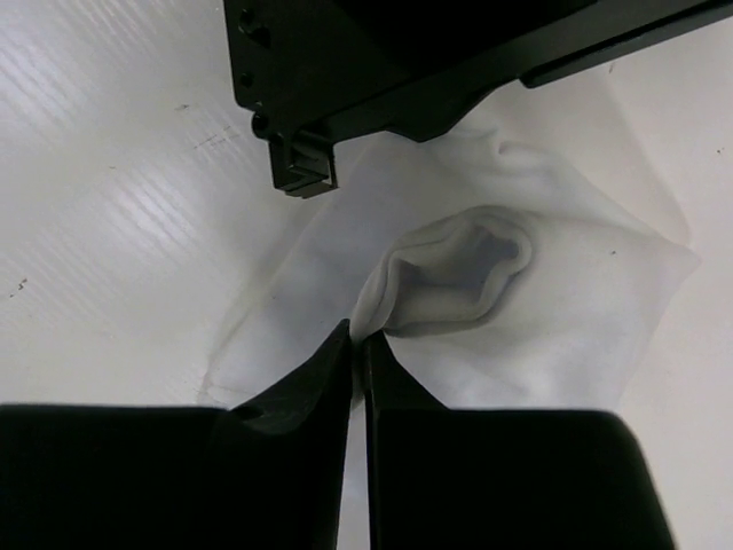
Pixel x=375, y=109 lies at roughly 72 millimetres from the camera.
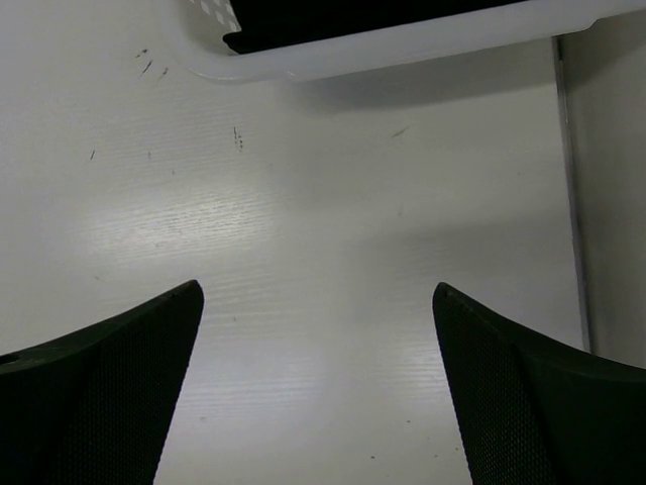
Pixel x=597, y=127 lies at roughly 278 millimetres from the camera.
